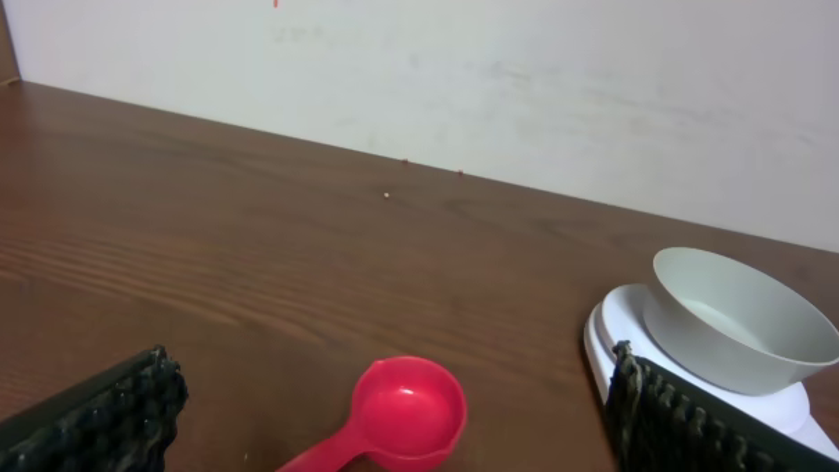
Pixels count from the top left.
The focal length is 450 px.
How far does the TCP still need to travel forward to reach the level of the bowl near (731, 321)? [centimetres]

~21.7 centimetres

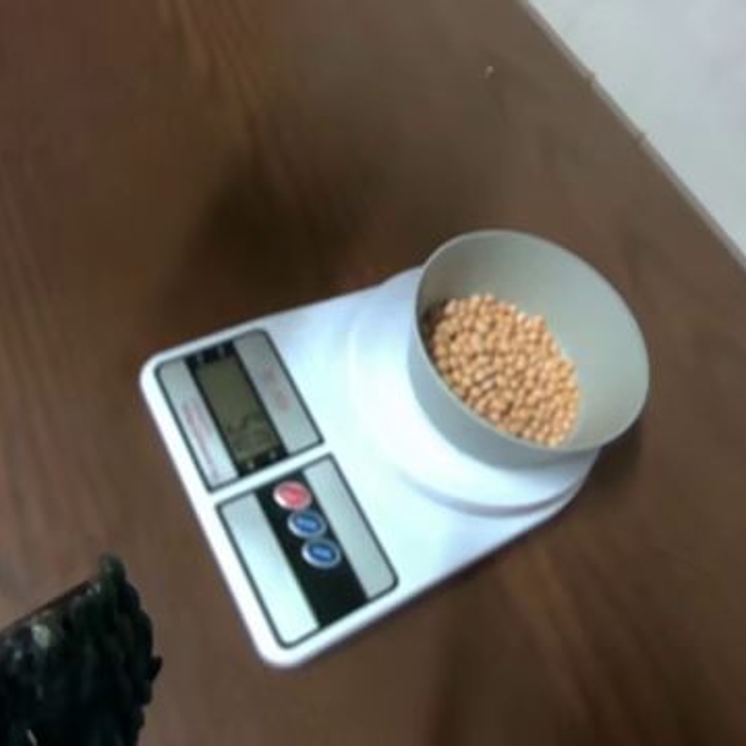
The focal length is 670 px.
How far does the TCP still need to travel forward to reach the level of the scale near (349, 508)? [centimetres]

~17.5 centimetres

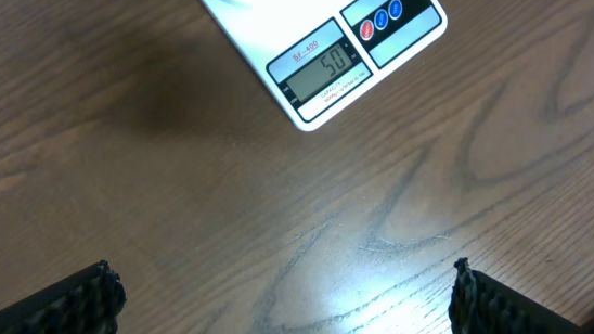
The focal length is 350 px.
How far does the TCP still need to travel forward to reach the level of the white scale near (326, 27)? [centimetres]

~22.0 centimetres

